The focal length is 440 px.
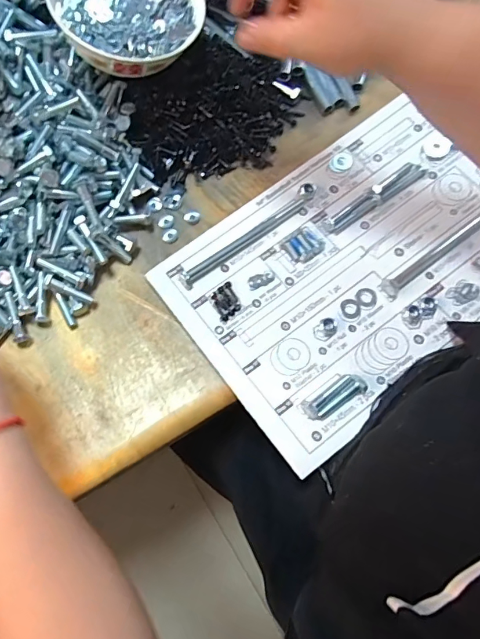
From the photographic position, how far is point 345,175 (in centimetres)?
49.4

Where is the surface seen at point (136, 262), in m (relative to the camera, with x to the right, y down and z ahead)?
(-0.114, -0.060, 0.447)

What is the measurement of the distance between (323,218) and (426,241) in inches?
4.03

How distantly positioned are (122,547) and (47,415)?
71.1cm

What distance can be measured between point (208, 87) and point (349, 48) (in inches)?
7.43

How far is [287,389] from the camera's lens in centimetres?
41.8

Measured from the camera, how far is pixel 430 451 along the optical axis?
0.908ft

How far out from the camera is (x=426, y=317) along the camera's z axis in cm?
45.3

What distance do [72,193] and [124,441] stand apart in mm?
244

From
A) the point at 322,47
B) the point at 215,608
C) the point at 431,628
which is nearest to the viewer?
the point at 431,628

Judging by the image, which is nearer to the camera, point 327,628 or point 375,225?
point 327,628

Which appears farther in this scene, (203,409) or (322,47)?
(203,409)

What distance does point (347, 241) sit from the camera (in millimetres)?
471

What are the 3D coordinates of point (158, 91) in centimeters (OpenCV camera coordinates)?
(-8.8, -23.3, 43.8)

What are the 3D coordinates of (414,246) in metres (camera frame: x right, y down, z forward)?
(0.164, -0.073, 0.476)

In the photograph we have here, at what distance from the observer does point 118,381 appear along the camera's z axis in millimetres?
408

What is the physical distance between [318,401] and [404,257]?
0.574 ft

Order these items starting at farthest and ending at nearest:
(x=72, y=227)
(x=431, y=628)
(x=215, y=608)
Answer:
(x=215, y=608) > (x=72, y=227) > (x=431, y=628)

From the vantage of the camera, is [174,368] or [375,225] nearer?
[174,368]

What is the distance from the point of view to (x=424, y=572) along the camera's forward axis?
8.83 inches

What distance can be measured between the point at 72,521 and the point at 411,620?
212mm

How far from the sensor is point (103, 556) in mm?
301

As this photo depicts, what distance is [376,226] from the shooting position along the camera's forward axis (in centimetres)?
47.8
